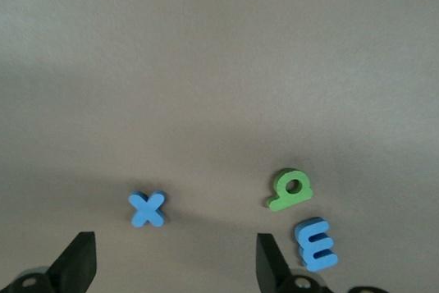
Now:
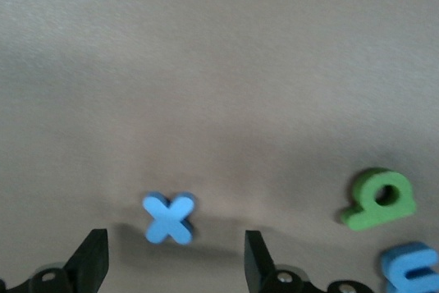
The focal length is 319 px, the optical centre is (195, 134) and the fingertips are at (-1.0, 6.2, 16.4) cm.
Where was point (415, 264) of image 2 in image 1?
[315, 232]
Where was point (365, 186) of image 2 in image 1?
[280, 181]
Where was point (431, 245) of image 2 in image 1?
[325, 218]
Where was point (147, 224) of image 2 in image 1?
[132, 213]
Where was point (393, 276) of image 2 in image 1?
[301, 241]
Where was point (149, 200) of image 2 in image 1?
[133, 197]
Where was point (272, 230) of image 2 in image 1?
[220, 214]
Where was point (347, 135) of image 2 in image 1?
[267, 146]
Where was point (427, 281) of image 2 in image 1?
[323, 243]
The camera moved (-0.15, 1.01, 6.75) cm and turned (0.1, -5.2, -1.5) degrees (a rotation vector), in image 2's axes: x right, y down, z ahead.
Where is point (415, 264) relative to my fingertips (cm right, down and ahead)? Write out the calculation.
Same point in image 1: (315, 232)
Lens distortion: small
Without the rotation = (315, 232) rotated by (-0.1, 5.2, 1.5) degrees = (347, 240)
Shift in x = 347 − 415 = -68 px
Pixels from centre = 347 − 195 = 152 px
Depth = (focal length × move right − pixels from centre × move ahead) ÷ shift = (319 × (-0.15) − 152 × 6.75) ÷ (-68) = (-47.85 − 1026) ÷ (-68) = -1073.85 ÷ (-68) = 15.8 cm
Right of the camera = (x − centre x) × depth ÷ focal length = (415 − 195) × 15.8 ÷ 319 = 10.9 cm
Down from the camera = (y − centre y) × depth ÷ focal length = (264 − 134) × 15.8 ÷ 319 = 6.4 cm
Offset = (right, down, depth) − fingertips = (10.9, 6.4, 15.8) − (-1.0, 6.2, 16.4) = (11.9, 0.2, -0.6) cm
Between the fingers? no
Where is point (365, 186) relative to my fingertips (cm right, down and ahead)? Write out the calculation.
Same point in image 1: (280, 181)
Lens distortion: small
Without the rotation = (280, 181) rotated by (-0.1, 5.2, 1.5) degrees = (311, 186)
Shift in x = 311 − 365 = -54 px
Pixels from centre = 311 − 195 = 116 px
Depth = (focal length × move right − pixels from centre × move ahead) ÷ shift = (319 × (-0.15) − 116 × 6.75) ÷ (-54) = (-47.85 − 783) ÷ (-54) = -830.85 ÷ (-54) = 15.4 cm
Right of the camera = (x − centre x) × depth ÷ focal length = (365 − 195) × 15.4 ÷ 319 = 8.2 cm
Down from the camera = (y − centre y) × depth ÷ focal length = (186 − 134) × 15.4 ÷ 319 = 2.5 cm
Offset = (right, down, depth) − fingertips = (8.2, 2.5, 15.4) − (-1.0, 6.2, 16.4) = (9.2, -3.7, -1.0) cm
Between the fingers? no
